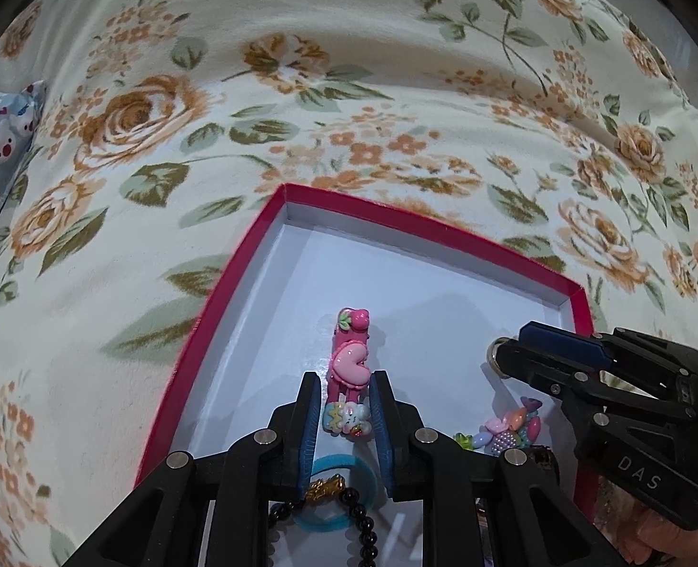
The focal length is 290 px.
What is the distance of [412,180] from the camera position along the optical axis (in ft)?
0.763

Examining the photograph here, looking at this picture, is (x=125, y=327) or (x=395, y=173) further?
(x=395, y=173)

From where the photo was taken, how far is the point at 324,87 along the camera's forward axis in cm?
28.9

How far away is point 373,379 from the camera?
114 millimetres

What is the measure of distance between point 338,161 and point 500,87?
0.990ft

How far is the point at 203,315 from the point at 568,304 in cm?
22.4

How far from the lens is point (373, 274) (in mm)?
166

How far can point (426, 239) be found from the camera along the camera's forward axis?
170mm

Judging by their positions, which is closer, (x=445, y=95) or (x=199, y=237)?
(x=199, y=237)

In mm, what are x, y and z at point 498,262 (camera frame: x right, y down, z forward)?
(94, -15, 168)

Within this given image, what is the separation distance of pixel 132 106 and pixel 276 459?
39.0cm

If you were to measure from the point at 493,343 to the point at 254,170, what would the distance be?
8.71 inches

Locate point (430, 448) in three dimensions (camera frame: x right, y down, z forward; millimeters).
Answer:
(23, 45, 70)

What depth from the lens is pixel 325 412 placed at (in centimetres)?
12.0

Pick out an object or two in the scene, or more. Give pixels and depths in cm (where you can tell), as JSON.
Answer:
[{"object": "flat turquoise ring", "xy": [363, 470]}, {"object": "white floor", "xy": [268, 361], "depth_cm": 13.3}, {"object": "pink hair clip", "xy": [350, 361], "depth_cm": 12.4}, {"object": "gold charm", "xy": [325, 489], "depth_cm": 9.8}]

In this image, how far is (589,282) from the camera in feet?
0.637

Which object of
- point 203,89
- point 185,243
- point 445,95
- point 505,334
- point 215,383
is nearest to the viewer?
point 215,383

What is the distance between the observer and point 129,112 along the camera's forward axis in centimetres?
23.1
